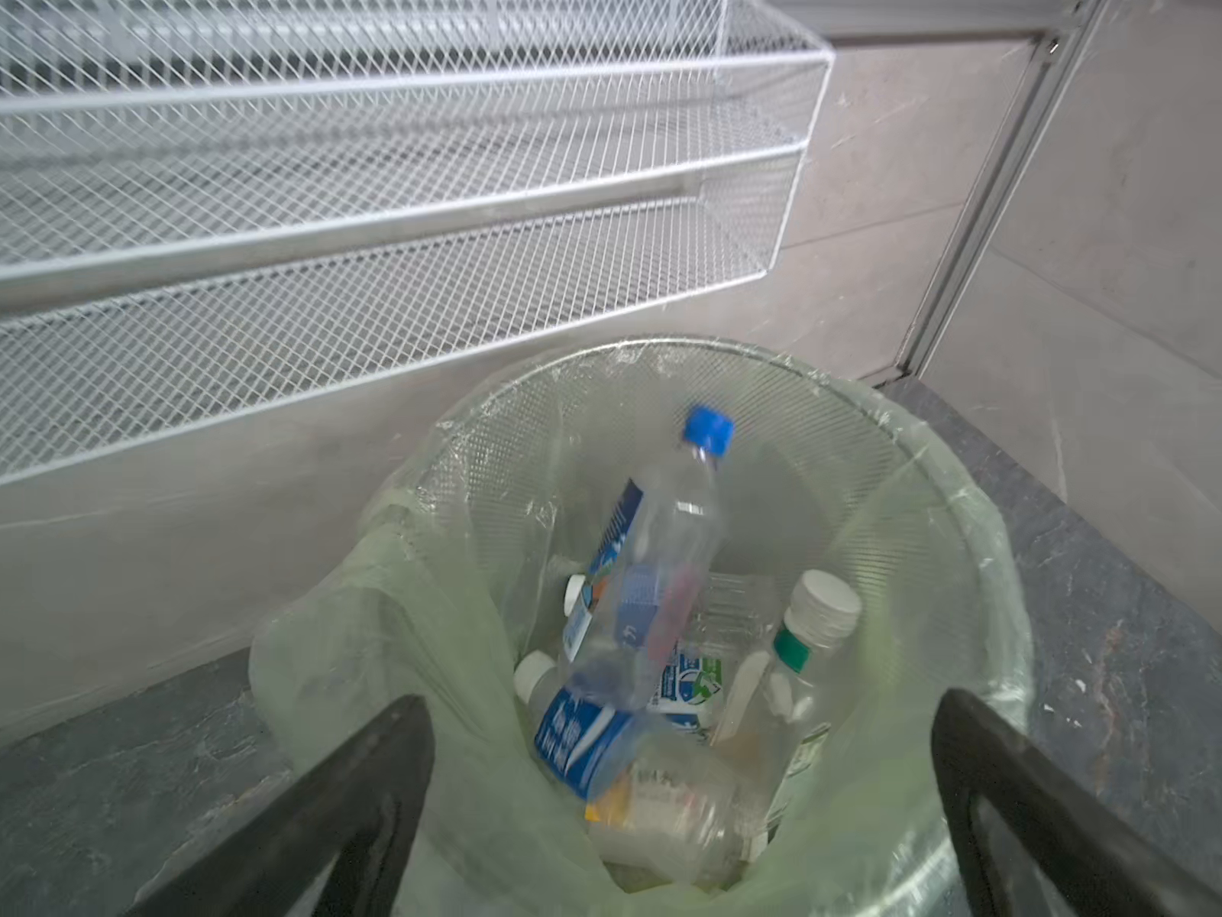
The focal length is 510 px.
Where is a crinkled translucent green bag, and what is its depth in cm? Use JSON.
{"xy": [855, 498], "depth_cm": 29.9}
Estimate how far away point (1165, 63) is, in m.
0.477
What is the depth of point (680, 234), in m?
0.364
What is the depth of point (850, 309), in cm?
64.9
